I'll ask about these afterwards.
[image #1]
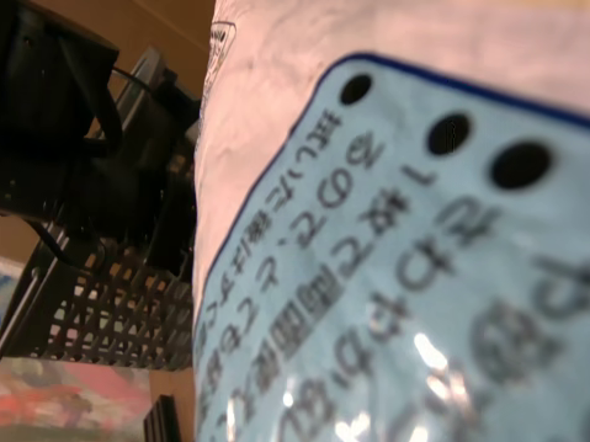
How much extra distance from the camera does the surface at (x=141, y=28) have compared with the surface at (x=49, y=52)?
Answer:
Roughly 568 millimeters.
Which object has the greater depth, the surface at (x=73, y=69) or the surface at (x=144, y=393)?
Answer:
The surface at (x=144, y=393).
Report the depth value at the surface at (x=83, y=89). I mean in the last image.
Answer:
Roughly 228 millimeters.
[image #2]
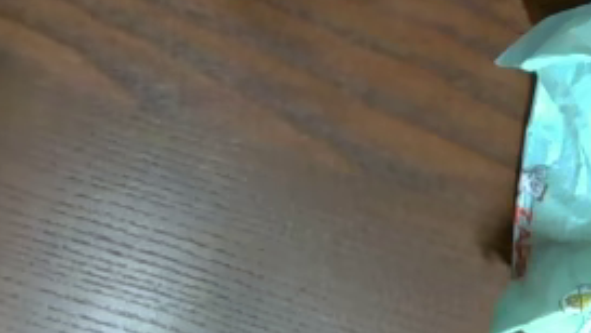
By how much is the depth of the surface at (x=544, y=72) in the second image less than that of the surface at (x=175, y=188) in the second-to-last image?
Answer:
51 millimeters.
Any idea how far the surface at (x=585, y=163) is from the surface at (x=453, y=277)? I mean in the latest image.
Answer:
Roughly 60 millimeters.
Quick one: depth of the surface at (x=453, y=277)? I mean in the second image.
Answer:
Roughly 247 millimeters.
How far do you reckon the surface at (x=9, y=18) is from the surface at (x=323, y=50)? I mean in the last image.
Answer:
Roughly 102 millimeters.
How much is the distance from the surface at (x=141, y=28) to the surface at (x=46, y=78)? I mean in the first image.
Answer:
Roughly 662 millimeters.
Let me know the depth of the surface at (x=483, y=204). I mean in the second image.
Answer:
Roughly 243 millimeters.
